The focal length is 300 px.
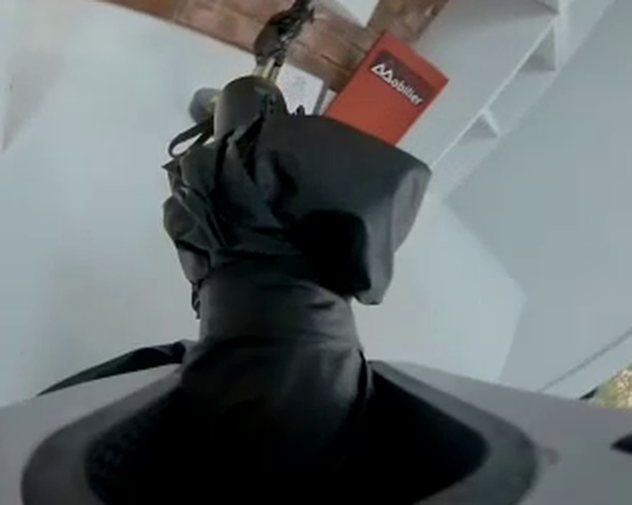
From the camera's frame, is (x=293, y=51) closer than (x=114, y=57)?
No

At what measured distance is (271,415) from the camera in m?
0.082

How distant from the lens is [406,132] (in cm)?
65.3

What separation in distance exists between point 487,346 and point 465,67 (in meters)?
0.553

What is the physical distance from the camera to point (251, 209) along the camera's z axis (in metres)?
0.094

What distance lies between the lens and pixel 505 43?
19.41 inches

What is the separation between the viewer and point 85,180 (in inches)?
8.49

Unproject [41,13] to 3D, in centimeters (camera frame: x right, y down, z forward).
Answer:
(-32.4, -27.7, 21.0)

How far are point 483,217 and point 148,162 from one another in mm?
1150

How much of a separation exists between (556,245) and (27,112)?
53.31 inches

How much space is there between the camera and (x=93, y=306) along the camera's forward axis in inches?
7.16

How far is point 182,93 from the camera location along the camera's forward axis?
36.4cm

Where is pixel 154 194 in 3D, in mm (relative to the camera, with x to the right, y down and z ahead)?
(-152, -52, 259)

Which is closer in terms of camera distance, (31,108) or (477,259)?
(31,108)

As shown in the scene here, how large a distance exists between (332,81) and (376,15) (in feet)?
0.639

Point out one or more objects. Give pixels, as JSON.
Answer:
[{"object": "umbrella", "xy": [289, 225]}]

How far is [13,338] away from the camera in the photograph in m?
0.137
